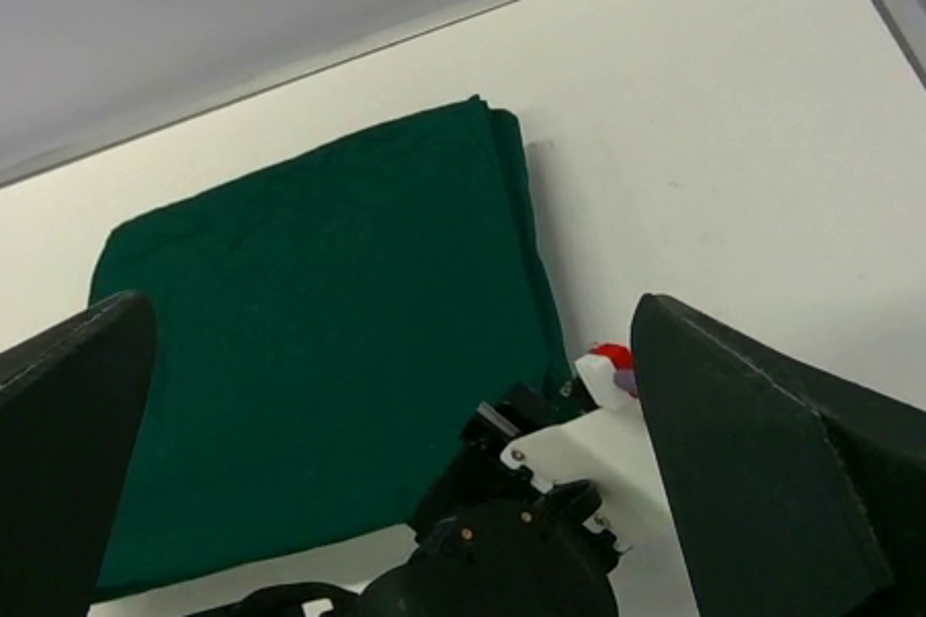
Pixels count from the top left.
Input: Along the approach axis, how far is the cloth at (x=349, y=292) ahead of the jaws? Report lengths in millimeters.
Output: 239 mm
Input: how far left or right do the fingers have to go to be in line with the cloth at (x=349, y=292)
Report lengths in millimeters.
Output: left 29 mm
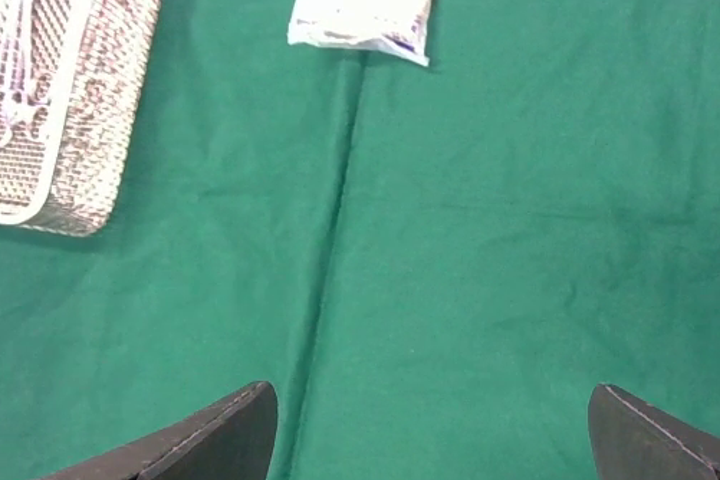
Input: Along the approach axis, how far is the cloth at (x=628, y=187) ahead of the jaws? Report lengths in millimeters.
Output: 191 mm
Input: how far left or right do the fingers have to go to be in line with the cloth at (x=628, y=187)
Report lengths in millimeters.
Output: right 119 mm
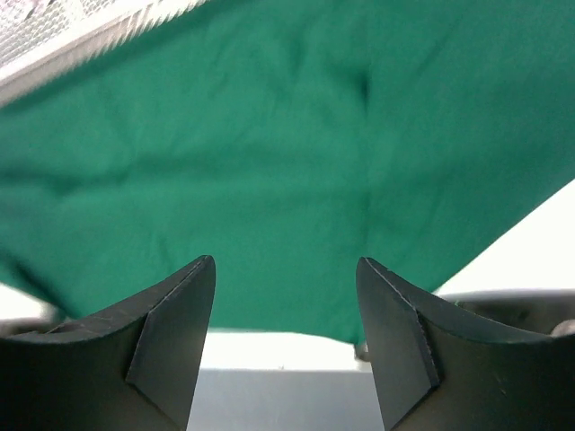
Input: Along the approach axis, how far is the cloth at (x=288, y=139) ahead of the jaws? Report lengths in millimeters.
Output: 150 mm
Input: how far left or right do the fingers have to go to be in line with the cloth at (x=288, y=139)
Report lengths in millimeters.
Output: right 5 mm
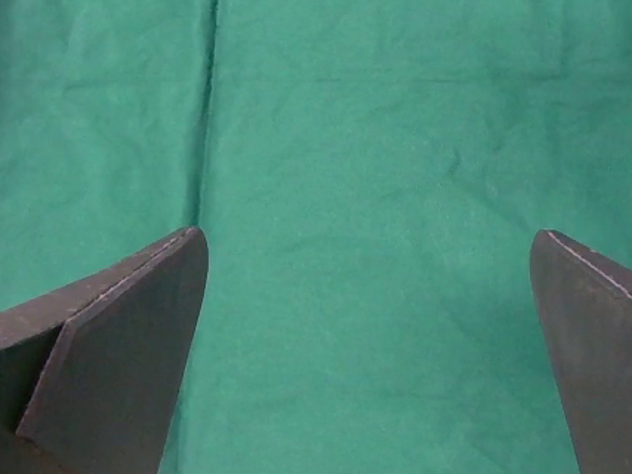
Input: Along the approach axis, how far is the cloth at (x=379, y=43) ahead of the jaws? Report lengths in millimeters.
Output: 200 mm
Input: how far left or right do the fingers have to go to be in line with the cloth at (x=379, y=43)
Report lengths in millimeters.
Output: right 10 mm
